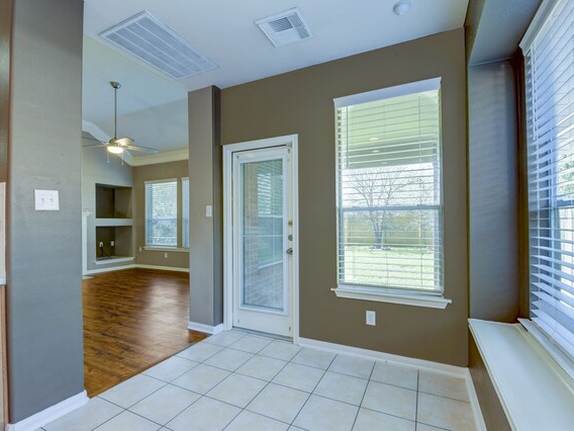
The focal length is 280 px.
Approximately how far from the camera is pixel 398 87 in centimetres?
242

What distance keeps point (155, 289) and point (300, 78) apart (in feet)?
14.6

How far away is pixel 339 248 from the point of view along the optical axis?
2665mm

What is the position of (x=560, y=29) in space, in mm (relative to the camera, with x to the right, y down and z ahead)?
(1345, -912, 1387)

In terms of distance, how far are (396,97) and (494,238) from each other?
1376 millimetres

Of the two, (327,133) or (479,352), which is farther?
(327,133)

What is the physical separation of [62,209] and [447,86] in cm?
295

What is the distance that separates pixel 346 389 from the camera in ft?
6.88

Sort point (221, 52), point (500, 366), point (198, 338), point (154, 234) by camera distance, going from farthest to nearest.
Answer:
point (154, 234)
point (198, 338)
point (221, 52)
point (500, 366)

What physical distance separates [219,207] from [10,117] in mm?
1888

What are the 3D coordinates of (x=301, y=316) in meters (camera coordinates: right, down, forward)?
(0.15, 1.00, 2.82)

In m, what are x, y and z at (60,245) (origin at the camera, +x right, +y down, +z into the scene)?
(-1.46, 0.19, 1.83)

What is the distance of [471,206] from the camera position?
202 cm

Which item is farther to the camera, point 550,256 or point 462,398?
point 462,398

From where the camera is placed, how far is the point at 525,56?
1751 mm

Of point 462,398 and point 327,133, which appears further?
point 327,133

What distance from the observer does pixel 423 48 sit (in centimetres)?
234

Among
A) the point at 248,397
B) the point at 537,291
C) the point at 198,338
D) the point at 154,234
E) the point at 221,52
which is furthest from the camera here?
the point at 154,234

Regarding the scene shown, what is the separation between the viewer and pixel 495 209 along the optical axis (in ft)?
6.39

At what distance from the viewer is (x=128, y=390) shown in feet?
6.89

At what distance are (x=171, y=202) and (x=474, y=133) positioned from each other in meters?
6.62

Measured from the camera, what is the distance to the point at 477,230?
2.00 metres

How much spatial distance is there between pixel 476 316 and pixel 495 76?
5.51 ft
